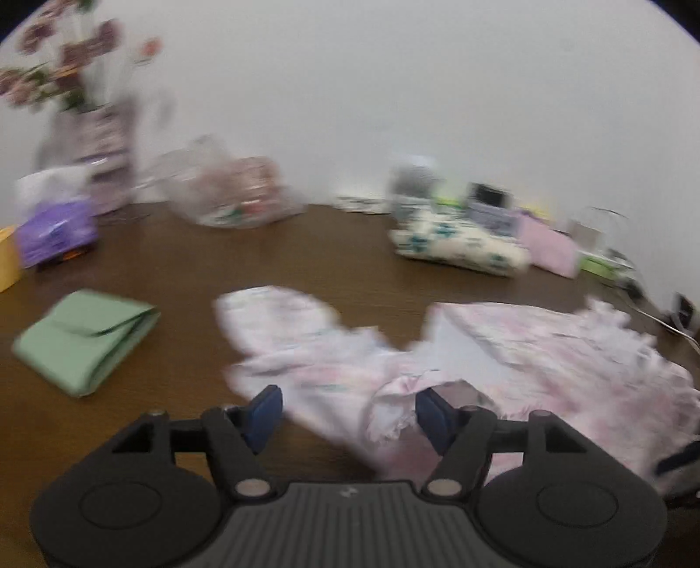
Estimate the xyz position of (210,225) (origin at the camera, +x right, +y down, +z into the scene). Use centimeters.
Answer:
(-21.8, -11.8, 44.8)

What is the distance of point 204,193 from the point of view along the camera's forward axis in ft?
1.461

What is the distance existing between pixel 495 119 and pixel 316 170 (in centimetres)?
36.7

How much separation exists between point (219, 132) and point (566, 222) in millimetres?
764

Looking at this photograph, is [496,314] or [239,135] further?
[239,135]

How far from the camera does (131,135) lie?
518mm

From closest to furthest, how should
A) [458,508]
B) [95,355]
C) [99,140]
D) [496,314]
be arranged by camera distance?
1. [458,508]
2. [95,355]
3. [496,314]
4. [99,140]

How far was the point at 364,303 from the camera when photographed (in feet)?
1.022

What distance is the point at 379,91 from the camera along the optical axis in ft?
1.636

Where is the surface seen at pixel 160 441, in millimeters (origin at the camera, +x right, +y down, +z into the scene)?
(-51, 37, 69)

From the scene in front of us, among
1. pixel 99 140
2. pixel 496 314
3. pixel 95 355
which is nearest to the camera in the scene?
pixel 95 355

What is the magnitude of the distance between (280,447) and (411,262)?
0.982ft

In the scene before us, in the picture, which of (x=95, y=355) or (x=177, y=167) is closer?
(x=95, y=355)

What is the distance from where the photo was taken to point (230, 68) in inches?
18.69

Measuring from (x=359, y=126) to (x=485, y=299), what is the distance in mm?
399

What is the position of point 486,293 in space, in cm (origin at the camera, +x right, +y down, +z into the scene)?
(15.7, -1.1, 35.8)

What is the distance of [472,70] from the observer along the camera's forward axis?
1.522 ft

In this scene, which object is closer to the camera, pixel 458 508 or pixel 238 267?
pixel 458 508

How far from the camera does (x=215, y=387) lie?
0.201m

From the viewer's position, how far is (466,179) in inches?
22.54

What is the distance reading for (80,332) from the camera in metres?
0.189

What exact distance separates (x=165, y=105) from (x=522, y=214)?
0.751 meters

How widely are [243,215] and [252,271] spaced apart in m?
0.154
